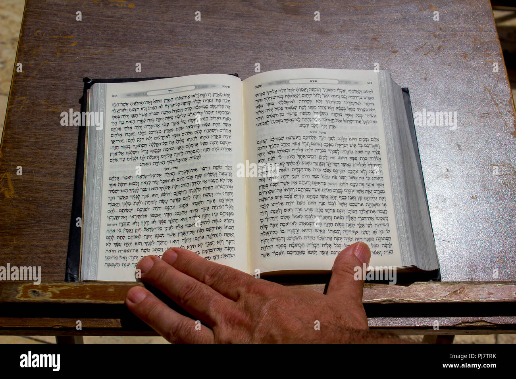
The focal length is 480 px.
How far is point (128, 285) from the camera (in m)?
0.363
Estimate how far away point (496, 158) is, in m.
0.433
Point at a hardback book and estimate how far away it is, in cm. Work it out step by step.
Position in the image: (249, 174)
Edges: (76, 174), (422, 174)
Size in the image = 422 − 76 = 346 px
True size ≈ 28.5 cm
Distance from the camera = focal length × true size / size in the image = 480 × 28.5 / 346 = 39.5 cm
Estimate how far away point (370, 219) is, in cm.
38.3
